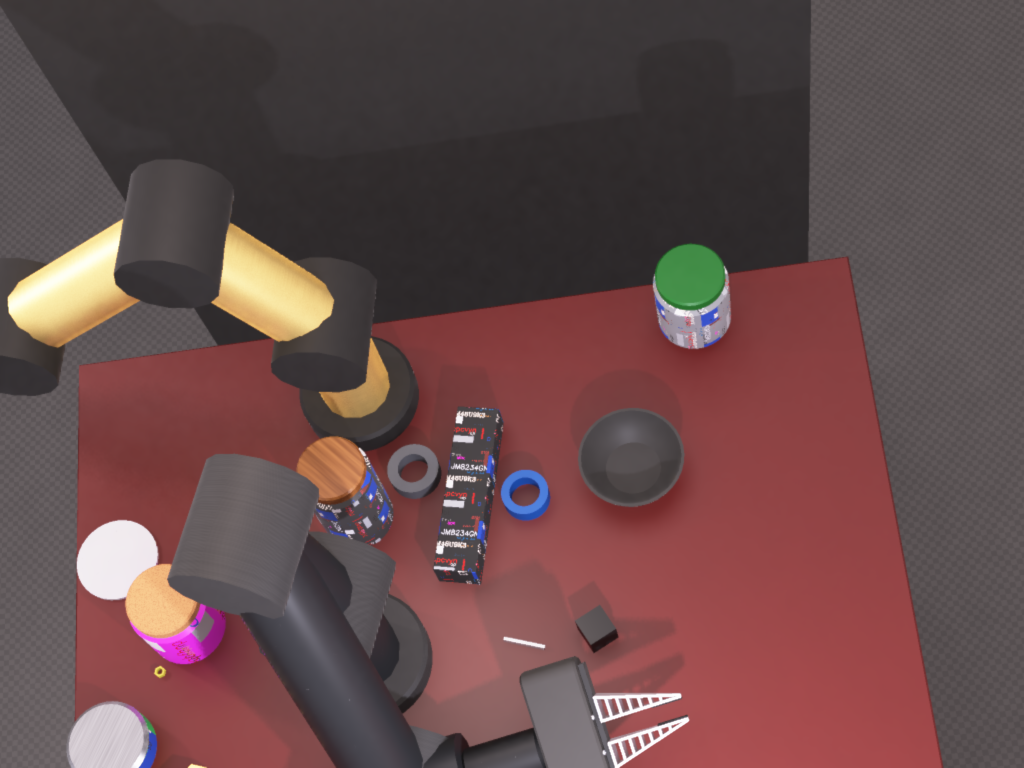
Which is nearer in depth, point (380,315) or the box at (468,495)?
box at (468,495)
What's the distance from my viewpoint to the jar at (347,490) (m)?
1.84
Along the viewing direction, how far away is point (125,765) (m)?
1.87
